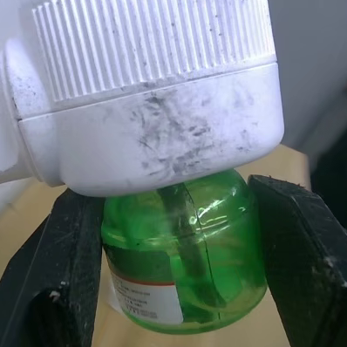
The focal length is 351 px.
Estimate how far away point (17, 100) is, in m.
0.06
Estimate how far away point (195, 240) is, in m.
0.08
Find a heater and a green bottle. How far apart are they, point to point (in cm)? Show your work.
Heater: pixel (142, 73), depth ~ 6.1 cm
Green bottle: pixel (180, 253), depth ~ 7.7 cm
Gap in the image plane ~ 3.7 cm
Depth gap = 7.7 - 6.1 = 1.6 cm
Distance = sqrt(gap in the image plane**2 + depth gap**2) = sqrt(3.7**2 + 1.6**2) = 4.0 cm
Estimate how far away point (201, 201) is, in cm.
7.7
